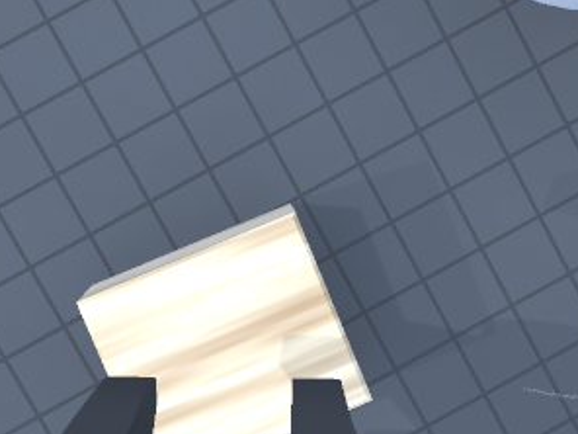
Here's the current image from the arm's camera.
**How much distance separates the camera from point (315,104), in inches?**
The camera is 6.9 in from point (315,104).

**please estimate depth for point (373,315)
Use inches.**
It's roughly 7.1 in from the lens.

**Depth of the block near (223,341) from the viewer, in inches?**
6.3 in or so.

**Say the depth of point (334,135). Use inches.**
Its depth is about 6.9 in.

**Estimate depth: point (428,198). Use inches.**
Estimated at 7.0 in.

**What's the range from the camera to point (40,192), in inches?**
The depth is 6.8 in.

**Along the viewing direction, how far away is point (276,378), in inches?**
Somewhere near 6.3 in.

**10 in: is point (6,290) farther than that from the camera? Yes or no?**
No.

